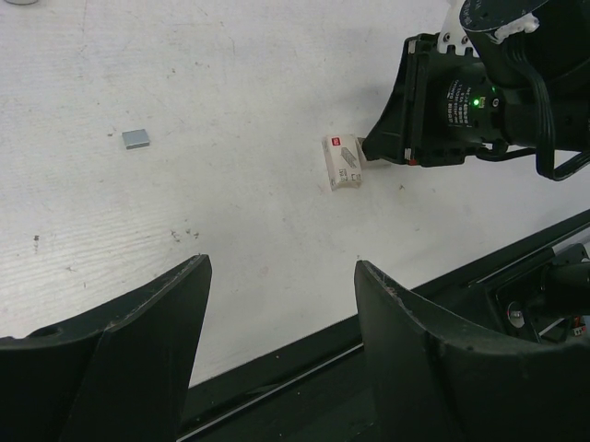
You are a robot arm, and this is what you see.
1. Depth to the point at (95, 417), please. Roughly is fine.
In this image, the depth of the point at (95, 417) is roughly 0.07m.
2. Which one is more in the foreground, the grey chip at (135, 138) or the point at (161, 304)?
Of the grey chip at (135, 138) and the point at (161, 304), the one in front from the camera's view is the point at (161, 304).
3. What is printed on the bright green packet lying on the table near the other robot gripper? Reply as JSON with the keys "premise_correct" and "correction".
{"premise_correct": false, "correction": "The packet near the other gripper is white with red markings, not bright green."}
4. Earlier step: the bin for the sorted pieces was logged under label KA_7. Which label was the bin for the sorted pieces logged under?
The bin was logged under label KA_7.
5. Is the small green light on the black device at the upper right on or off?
The green light is on.
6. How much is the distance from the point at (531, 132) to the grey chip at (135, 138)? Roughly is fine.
The Euclidean distance from the point at (531, 132) to the grey chip at (135, 138) measures 0.29m.
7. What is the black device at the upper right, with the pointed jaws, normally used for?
Gripping and moving objects
